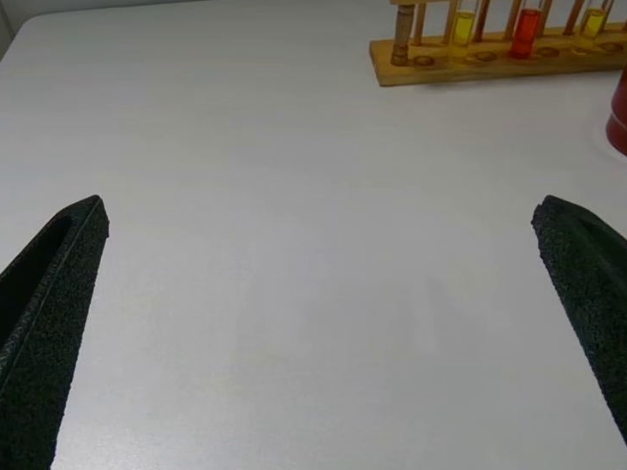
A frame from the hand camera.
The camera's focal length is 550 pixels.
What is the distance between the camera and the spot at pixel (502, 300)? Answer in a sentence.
From where the picture was taken, the spot at pixel (502, 300) is about 300 millimeters away.
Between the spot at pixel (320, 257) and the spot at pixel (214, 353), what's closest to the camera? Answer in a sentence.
In the depth comparison of the spot at pixel (320, 257) and the spot at pixel (214, 353), the closer one is the spot at pixel (214, 353).
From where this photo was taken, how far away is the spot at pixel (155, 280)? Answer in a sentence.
The distance from the camera to the spot at pixel (155, 280) is 308 millimeters.
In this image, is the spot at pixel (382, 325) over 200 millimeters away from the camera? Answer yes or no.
yes
